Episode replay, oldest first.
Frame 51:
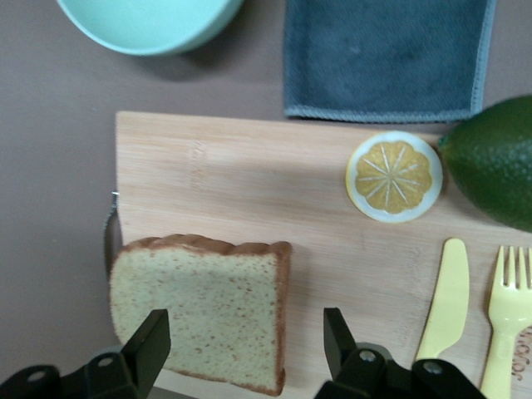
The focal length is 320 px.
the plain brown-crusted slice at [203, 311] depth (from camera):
24.0 cm
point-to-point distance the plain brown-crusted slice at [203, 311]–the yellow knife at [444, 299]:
16.9 cm
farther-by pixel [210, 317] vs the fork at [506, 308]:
4.1 cm
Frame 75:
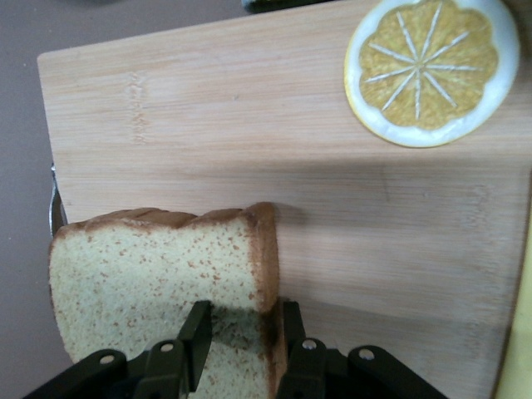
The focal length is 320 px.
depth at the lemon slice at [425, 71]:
11.8 cm
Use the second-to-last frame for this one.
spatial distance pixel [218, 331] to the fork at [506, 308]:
19.3 cm
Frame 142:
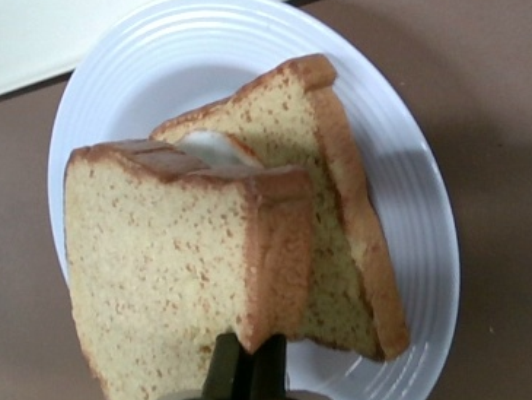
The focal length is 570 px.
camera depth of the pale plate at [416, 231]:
20.2 cm
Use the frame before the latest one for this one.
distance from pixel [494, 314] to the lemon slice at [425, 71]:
10.0 cm
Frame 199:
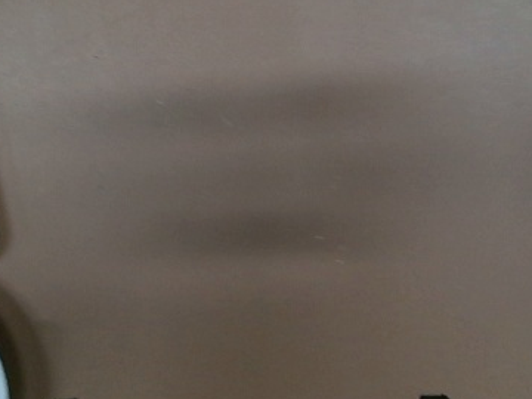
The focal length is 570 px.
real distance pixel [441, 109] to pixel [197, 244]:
21.8 cm
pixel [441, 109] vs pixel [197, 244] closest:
pixel [441, 109]
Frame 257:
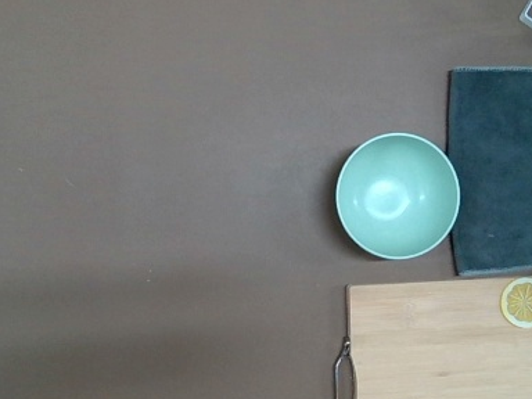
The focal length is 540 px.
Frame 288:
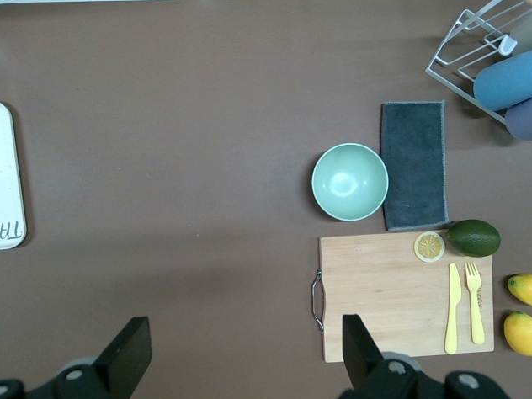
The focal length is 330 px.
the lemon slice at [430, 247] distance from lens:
60.3 cm
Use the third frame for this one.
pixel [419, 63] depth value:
22.0 cm
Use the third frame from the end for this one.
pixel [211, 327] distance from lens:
48.6 cm
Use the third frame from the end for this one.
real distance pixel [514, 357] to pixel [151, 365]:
30.4 cm
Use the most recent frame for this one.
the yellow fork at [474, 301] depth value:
60.9 cm
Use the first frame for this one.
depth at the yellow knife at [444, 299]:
21.2 cm
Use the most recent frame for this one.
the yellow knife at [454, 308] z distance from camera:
60.8 cm
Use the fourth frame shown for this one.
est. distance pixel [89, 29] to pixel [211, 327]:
26.0 cm
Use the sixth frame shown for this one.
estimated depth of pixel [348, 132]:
60.7 cm
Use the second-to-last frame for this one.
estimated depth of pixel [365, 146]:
56.7 cm
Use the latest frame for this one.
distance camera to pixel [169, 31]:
59.0 cm
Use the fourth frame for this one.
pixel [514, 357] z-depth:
42.7 cm
